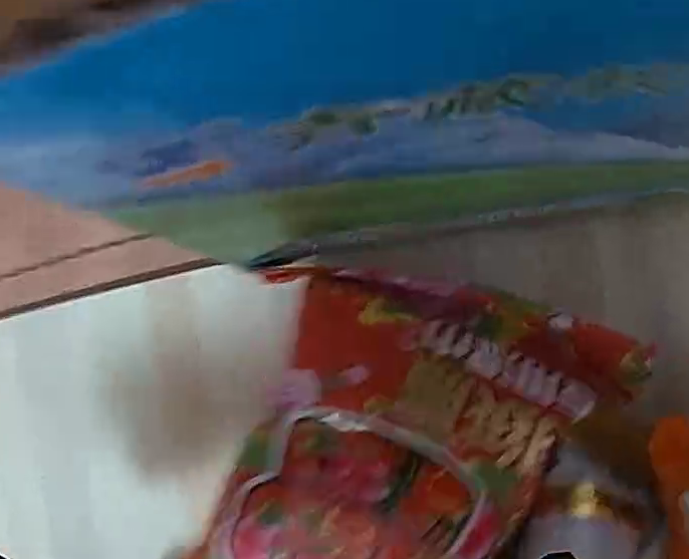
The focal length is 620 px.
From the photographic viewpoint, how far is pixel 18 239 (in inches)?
5.89

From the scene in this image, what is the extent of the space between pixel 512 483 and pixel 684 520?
0.122ft

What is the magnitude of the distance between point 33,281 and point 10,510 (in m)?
0.065

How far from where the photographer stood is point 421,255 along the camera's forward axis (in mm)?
133

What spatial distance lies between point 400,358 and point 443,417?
1.3cm

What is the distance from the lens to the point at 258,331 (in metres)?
0.139

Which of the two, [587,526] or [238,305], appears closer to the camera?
[587,526]

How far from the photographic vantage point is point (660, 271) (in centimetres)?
12.8

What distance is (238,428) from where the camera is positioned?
0.138 meters

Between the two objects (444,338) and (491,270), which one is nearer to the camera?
(444,338)

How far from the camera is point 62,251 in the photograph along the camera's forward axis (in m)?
0.147

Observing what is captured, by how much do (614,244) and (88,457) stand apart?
137 millimetres

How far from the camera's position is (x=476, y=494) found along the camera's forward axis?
10.4 cm

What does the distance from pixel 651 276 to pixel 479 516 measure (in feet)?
0.221

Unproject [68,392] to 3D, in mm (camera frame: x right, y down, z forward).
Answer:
(-70, 28, 144)

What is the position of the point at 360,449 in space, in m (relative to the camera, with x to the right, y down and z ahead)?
(0.003, 0.030, 0.108)

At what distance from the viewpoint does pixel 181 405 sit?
0.460 ft

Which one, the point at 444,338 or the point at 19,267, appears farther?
the point at 19,267

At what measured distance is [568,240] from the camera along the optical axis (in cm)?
13.1

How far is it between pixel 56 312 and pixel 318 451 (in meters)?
0.082

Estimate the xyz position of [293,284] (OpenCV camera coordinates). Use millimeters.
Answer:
(-11, 1, 139)
